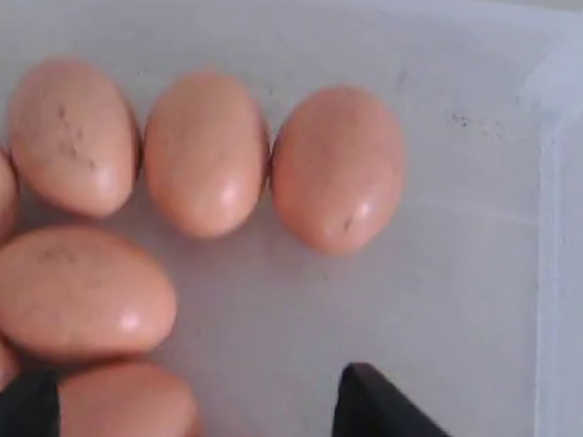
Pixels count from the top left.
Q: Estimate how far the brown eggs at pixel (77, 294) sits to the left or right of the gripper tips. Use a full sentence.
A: Centering the tool tip on the brown eggs at pixel (77, 294) calls for a sideways translation of 3.4 centimeters left.
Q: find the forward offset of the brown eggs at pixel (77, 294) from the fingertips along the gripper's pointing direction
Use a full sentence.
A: The fingertips would draw level with the brown eggs at pixel (77, 294) after a forward move of 7.6 centimeters.
